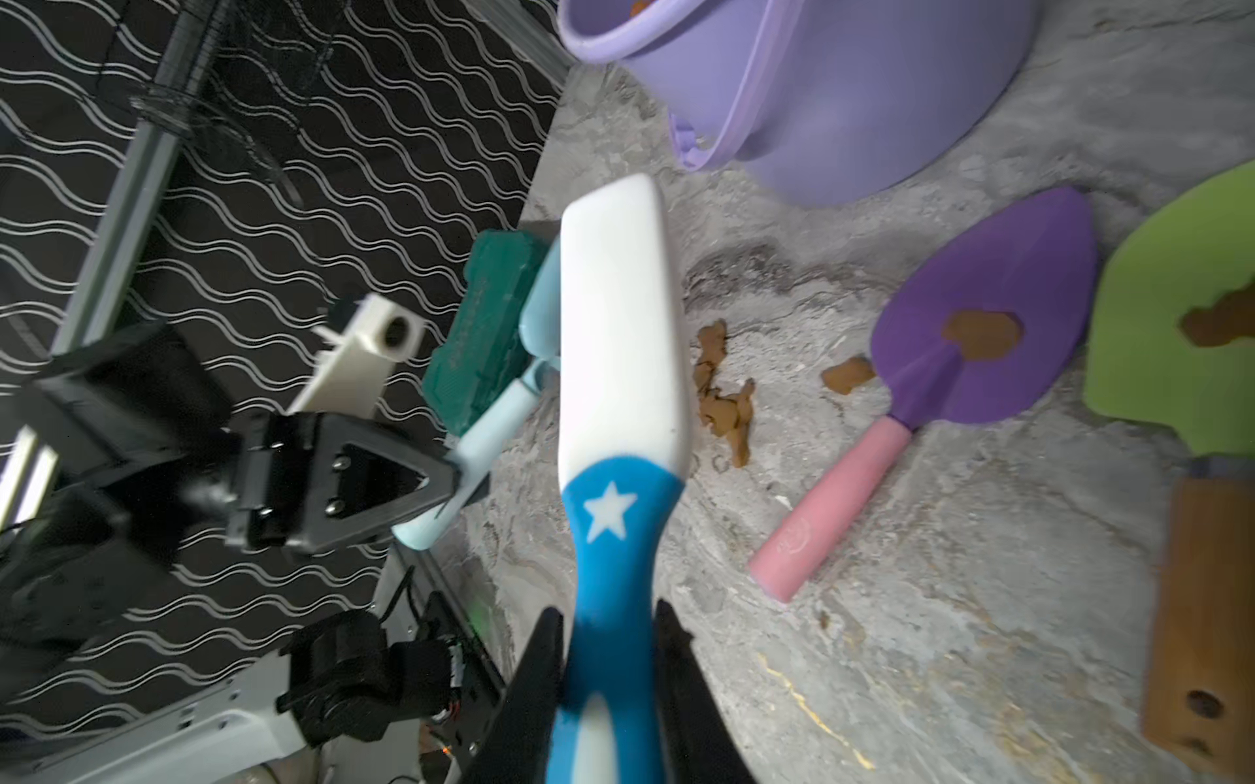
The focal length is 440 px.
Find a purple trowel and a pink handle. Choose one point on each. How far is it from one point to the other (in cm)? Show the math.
Purple trowel: pixel (1017, 268), depth: about 20.0 cm
Pink handle: pixel (812, 529), depth: about 21.6 cm
Difference in the image plane: about 14.4 cm
Depth difference = 21.6 - 20.0 = 1.6 cm
Distance = sqrt(difference in the image plane^2 + depth difference^2) = sqrt(14.4^2 + 1.6^2) = 14.5 cm
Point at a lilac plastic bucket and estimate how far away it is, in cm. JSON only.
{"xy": [825, 91], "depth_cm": 19.7}
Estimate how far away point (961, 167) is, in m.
0.24
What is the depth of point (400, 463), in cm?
22.7
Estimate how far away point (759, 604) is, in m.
0.26
